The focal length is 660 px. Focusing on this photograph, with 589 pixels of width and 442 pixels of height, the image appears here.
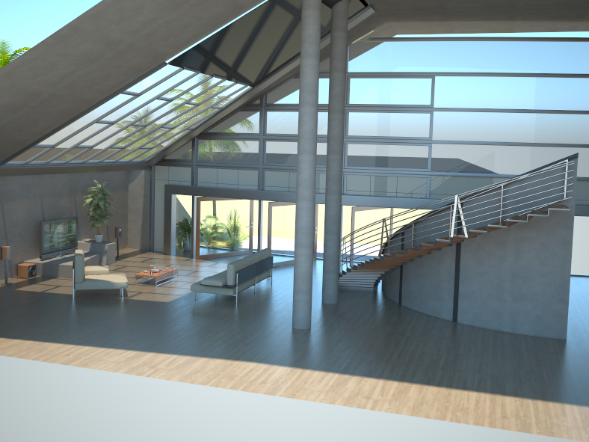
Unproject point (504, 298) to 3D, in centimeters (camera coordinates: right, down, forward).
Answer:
(423, 156, 1342)

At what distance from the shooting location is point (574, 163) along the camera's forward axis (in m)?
12.7

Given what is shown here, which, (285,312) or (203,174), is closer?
(285,312)

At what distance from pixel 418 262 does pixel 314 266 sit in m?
5.76

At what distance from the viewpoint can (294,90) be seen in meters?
19.4

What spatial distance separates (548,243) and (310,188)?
476cm

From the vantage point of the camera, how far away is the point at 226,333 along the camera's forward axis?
12.7m

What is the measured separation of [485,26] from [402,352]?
1071cm

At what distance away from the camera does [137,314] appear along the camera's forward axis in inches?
549

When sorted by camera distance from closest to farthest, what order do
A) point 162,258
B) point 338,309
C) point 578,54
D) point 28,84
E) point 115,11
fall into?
point 115,11 < point 28,84 < point 338,309 < point 578,54 < point 162,258

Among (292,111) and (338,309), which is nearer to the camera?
(338,309)

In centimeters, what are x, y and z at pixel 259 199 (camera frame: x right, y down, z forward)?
(-104, -65, 1979)

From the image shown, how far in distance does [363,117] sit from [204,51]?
6.30m

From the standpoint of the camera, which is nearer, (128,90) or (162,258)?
(128,90)

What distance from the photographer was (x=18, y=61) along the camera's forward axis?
10571mm

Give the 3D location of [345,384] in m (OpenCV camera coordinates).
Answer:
(0.78, 2.49, 10.20)

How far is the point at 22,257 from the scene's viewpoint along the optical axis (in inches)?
694

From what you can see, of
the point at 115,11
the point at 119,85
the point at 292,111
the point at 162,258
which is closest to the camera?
the point at 115,11

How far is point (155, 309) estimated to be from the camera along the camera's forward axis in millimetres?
14368

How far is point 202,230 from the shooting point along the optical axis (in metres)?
20.7

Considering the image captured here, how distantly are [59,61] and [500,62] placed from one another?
11.8 meters

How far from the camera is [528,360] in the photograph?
1165 centimetres

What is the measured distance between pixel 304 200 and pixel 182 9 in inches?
165
